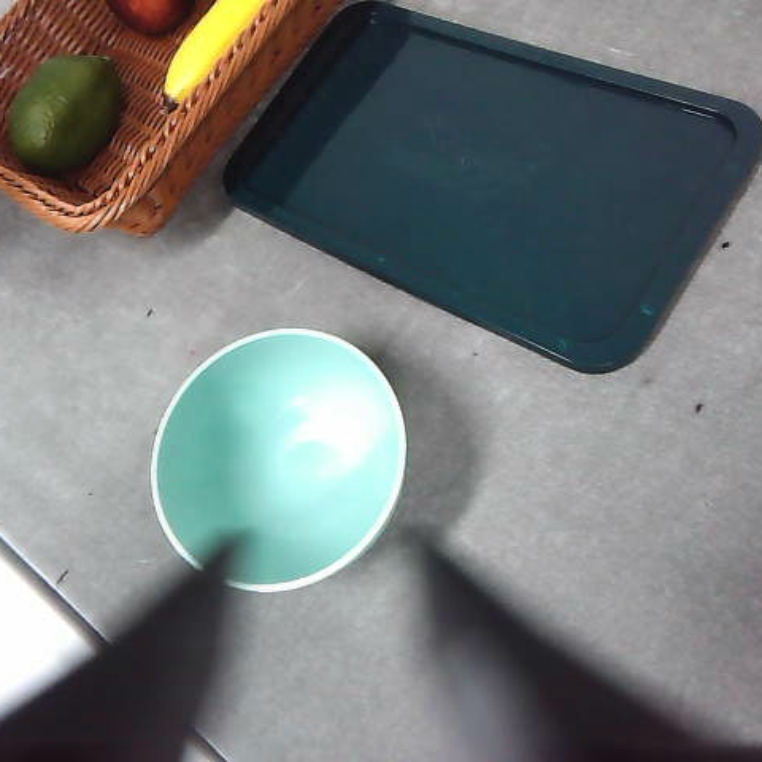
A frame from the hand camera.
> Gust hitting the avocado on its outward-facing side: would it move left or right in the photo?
Right
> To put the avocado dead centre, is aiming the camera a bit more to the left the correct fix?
Yes
